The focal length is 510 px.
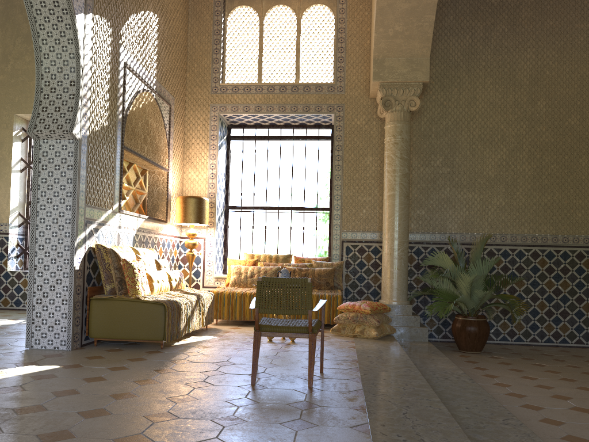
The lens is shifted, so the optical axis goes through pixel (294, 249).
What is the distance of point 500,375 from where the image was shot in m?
8.32

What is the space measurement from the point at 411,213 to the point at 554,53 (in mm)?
4923

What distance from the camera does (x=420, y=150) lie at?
1200 centimetres

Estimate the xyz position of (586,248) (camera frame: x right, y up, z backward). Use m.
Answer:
(6.64, 0.01, -11.58)

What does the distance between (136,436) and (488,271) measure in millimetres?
8264

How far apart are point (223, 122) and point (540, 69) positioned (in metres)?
7.64

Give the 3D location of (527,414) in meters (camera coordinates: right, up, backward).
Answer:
(2.81, -1.98, -6.13)

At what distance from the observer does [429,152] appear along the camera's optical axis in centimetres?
1198

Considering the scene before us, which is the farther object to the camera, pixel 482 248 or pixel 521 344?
pixel 521 344

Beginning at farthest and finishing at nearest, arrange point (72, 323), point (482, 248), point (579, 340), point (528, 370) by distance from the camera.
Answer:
point (579, 340), point (482, 248), point (528, 370), point (72, 323)

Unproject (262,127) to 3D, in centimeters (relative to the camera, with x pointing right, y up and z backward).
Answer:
(-85, 319, -1332)

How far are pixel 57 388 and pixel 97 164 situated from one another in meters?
4.06

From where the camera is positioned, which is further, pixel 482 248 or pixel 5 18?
pixel 5 18

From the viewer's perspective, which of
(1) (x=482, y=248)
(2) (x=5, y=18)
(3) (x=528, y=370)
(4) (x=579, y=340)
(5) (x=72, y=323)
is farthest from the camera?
(2) (x=5, y=18)

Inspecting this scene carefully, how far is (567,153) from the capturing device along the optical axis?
38.3 ft

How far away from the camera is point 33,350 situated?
7.42 meters

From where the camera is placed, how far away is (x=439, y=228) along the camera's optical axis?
11891 mm

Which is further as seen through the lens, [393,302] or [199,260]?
[199,260]

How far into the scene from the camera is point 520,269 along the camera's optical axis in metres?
11.7

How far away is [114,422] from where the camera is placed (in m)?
4.24

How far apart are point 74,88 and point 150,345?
406 centimetres

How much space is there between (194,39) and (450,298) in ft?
28.5

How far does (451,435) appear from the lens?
13.6 feet
